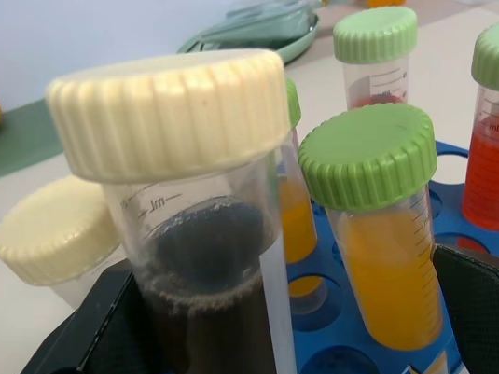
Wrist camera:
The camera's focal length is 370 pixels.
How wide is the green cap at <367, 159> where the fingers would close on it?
32 millimeters
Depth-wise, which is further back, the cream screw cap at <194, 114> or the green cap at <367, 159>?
the green cap
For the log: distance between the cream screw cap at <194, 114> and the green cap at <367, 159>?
51 millimeters
